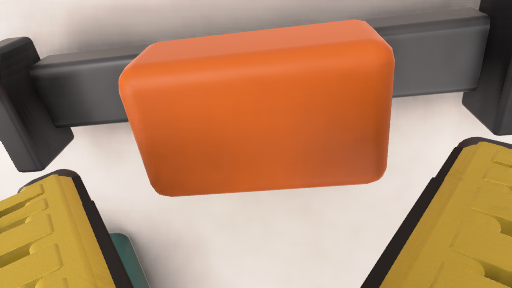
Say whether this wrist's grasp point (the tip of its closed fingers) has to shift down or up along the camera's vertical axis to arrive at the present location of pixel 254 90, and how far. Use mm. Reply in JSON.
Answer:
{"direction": "up", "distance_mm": 33}

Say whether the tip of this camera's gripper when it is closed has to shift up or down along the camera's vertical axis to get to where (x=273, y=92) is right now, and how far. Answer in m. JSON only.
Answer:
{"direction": "up", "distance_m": 0.032}

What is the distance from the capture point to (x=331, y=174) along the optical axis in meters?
0.128

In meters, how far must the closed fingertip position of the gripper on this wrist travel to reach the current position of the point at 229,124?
0.025

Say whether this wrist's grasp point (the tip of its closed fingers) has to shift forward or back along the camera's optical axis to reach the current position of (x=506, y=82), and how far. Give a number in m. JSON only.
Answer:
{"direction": "forward", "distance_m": 0.027}

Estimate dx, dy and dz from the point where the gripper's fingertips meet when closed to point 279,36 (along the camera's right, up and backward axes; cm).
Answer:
(0.6, 5.4, -0.8)

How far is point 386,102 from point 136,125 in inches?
3.30

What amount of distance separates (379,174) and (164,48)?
3.57 inches

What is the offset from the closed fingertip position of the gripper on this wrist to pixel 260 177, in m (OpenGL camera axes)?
(0.000, 0.004, -0.013)

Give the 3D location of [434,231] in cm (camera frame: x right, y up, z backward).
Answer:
(3.6, -1.8, -7.2)

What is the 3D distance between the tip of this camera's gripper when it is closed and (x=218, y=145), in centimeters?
2.3

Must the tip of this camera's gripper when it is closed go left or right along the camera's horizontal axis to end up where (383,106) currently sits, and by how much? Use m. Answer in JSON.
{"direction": "right", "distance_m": 0.039}

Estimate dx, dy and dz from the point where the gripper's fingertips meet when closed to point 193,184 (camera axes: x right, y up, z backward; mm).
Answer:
(-25, 1, -17)

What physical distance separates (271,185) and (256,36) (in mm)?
55

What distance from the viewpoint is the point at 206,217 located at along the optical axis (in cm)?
25.9

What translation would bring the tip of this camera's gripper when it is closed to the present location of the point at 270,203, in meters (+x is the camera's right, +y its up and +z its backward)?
(0.008, -0.026, -0.132)

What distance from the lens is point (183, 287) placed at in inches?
11.88

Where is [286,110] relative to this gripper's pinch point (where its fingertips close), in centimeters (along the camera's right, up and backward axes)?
(0.8, 2.7, 0.1)

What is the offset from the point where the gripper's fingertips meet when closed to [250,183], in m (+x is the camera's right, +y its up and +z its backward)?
(-0.004, 0.001, -0.015)

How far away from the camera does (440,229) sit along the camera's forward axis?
0.072m
